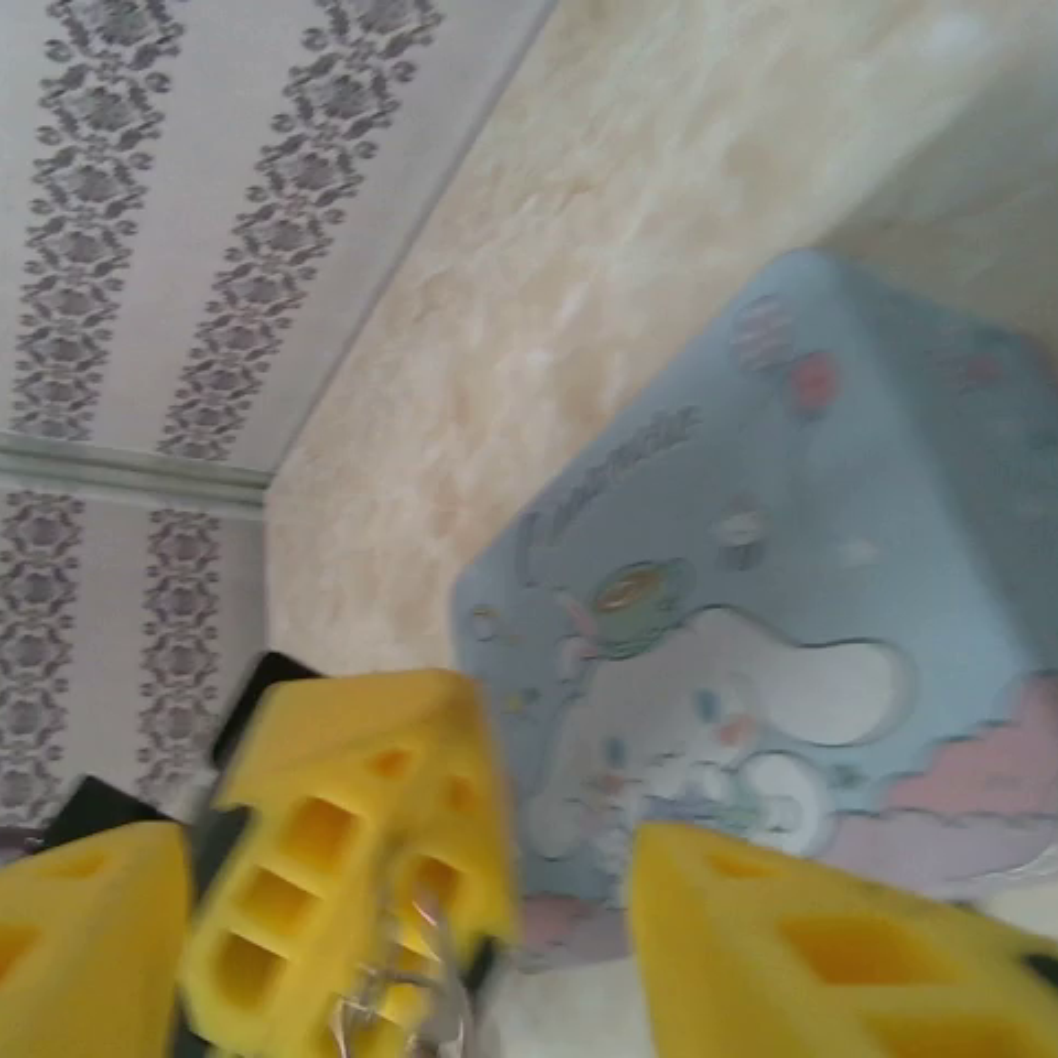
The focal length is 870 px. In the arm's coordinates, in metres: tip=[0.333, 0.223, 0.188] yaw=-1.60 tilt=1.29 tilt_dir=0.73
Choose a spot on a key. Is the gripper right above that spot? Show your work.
Key: at (400, 1006)
Spot straight below the gripper: (1015, 848)
Gap right in the image ≈ -0.041 m
Gap up in the image ≈ -0.021 m
Image right, in the arm's axes = (cos(yaw), sin(yaw)) = (cos(-1.60), sin(-1.60)) = (-0.029, -1.000)
Image up, in the arm's axes = (-sin(yaw), cos(yaw)) = (1.000, -0.029)
Move = gap right × image right + gap up × image up = -0.041 × (-0.029, -1.000) + (-0.021) × (1.000, -0.029) = (-0.020, 0.042) m
Target = tip + move = (0.333, 0.223) + (-0.020, 0.042) = (0.313, 0.265) m
Distance to move = √((-0.020)² + 0.042²) = 0.047 m
Lined up (within 0.02 m)? 0.047 ≥ 0.02, so no
